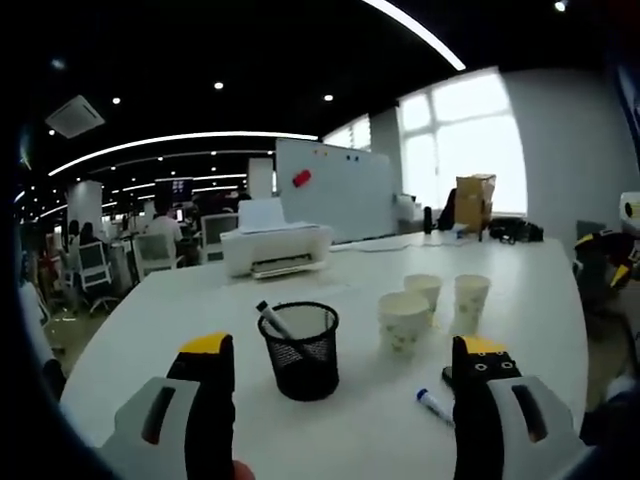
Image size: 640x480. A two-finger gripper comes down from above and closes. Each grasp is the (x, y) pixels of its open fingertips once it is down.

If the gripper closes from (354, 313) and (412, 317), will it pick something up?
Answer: No

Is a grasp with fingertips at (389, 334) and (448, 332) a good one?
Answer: No

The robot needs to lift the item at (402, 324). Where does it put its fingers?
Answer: [[372, 319], [432, 322]]

